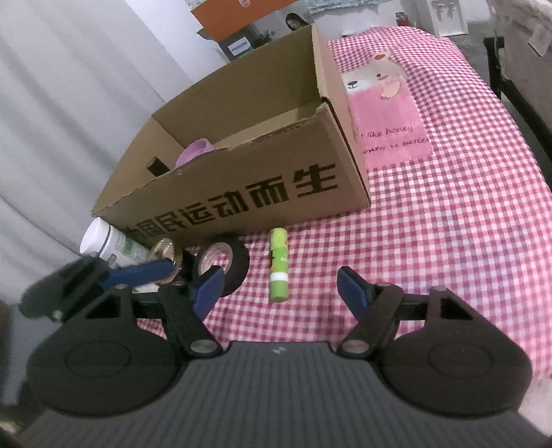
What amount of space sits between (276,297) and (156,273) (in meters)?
0.095

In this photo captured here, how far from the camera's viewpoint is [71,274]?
0.145 m

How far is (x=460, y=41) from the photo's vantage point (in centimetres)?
98.5

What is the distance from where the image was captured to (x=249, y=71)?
326 mm

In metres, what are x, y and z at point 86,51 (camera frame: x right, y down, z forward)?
(-1.076, -0.888, 0.904)

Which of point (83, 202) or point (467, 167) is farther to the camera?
point (83, 202)

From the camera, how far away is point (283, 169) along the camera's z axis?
0.597 feet

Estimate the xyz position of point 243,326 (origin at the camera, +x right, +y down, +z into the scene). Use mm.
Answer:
(-33, 102, 210)

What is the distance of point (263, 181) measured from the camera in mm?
194

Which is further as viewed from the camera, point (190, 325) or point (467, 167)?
point (467, 167)

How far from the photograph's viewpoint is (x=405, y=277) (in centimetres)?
16.7

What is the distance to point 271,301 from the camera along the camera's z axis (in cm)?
20.5

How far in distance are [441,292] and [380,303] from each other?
2.4 cm

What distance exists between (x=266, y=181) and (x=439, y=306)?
0.494 feet

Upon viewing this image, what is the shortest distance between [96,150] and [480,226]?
146.9cm

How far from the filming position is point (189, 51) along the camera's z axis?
1.312 meters

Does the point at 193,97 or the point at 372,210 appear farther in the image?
the point at 193,97

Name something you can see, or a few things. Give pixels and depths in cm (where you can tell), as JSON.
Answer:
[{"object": "green glue stick", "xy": [279, 265], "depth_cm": 21.3}, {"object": "white bottle", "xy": [110, 245], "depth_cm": 25.4}, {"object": "black tape roll", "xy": [228, 265]}, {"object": "pink-and-white checked tablecloth", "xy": [449, 241], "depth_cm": 16.2}, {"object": "brown cardboard box", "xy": [262, 165], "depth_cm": 17.9}]
